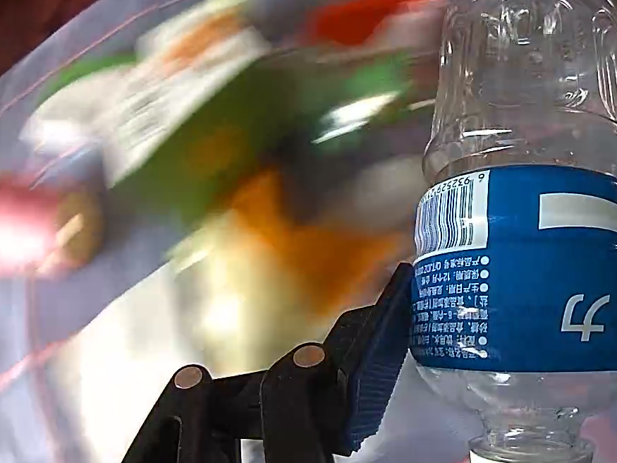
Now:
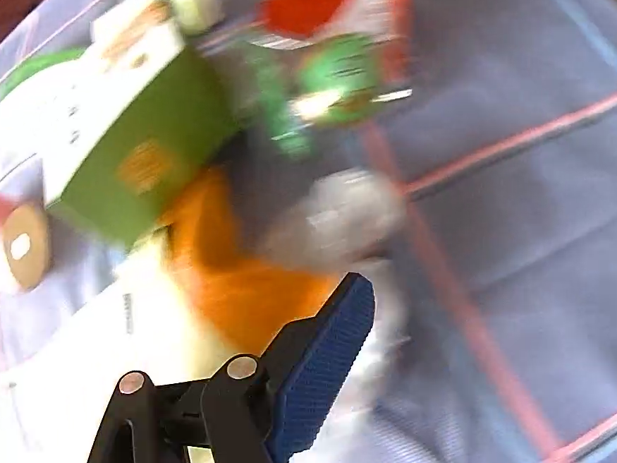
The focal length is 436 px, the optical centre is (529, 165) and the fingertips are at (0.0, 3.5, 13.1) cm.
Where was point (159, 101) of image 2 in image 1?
[234, 96]
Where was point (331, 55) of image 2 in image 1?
[379, 67]
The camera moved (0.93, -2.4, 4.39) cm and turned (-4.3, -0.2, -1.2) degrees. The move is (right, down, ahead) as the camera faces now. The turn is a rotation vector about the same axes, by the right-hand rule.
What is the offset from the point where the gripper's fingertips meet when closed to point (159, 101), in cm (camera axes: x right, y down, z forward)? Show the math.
In image 1: (234, 96)
Lens distortion: too large to triangulate
Depth ≈ 13.1 cm
Right of the camera ≈ -15.5 cm
Down from the camera ≈ -2.7 cm
Offset = (right, down, depth) − fingertips = (-15.5, -2.7, 13.1) − (0.0, 3.5, 13.1) = (-15.5, -6.2, 0.0) cm
Between the fingers? no
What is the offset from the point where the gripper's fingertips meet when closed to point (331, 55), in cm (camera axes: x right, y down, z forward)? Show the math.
In image 1: (379, 67)
Lens distortion: too large to triangulate
Depth ≈ 17.6 cm
Right of the camera ≈ -8.8 cm
Down from the camera ≈ -4.9 cm
Offset = (right, down, depth) − fingertips = (-8.8, -4.9, 17.6) − (0.0, 3.5, 13.1) = (-8.8, -8.4, 4.5) cm
Between the fingers? no
